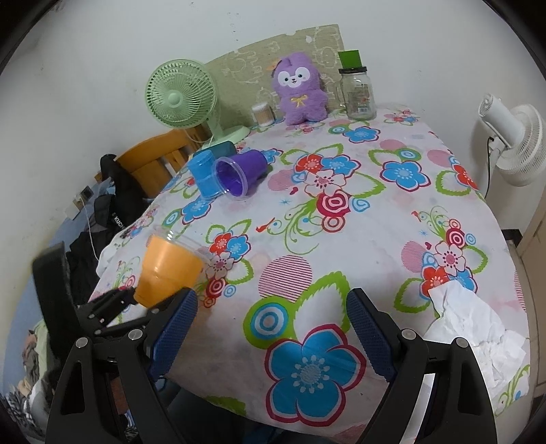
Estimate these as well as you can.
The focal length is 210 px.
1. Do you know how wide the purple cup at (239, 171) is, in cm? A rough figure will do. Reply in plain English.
The purple cup at (239, 171) is approximately 9 centimeters in width.
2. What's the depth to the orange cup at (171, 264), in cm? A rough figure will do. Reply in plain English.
Measured from the camera, the orange cup at (171, 264) is 19 centimeters away.
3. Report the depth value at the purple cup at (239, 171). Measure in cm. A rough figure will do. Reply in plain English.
The purple cup at (239, 171) lies at roughly 31 centimeters from the camera.
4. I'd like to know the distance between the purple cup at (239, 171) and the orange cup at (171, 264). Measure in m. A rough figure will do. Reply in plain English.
Going straight from the purple cup at (239, 171) to the orange cup at (171, 264) covers 0.18 meters.
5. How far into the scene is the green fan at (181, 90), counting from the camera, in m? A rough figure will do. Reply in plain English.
Seen from the camera, the green fan at (181, 90) lies at a depth of 0.42 meters.
